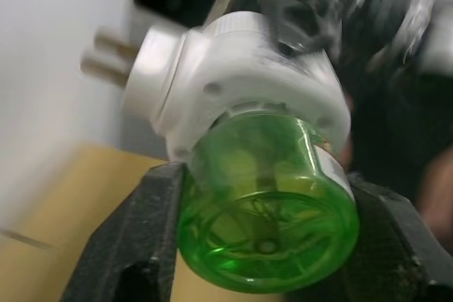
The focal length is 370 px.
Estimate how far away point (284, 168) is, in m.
0.084
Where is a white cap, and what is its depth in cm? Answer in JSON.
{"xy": [152, 73], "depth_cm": 11.0}
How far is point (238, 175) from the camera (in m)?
0.084
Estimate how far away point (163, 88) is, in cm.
11.0
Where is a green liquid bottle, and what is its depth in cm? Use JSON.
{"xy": [268, 224], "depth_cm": 8.5}
